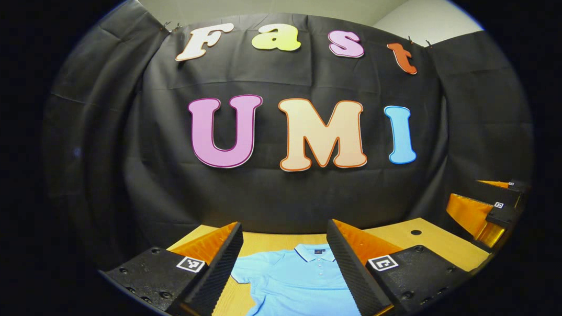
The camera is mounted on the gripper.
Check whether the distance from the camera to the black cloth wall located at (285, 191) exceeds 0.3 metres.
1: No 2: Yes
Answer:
2
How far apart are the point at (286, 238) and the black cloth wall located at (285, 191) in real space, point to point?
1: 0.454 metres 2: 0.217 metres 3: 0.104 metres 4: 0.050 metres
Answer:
2
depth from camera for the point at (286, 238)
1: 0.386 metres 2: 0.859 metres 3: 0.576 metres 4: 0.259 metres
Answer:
3
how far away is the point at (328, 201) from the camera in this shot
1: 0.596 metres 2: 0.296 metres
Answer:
1
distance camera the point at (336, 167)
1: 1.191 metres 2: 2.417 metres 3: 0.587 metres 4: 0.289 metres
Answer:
3
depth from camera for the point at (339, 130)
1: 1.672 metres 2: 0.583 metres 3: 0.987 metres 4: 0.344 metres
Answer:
2
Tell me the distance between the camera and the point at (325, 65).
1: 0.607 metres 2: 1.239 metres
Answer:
1
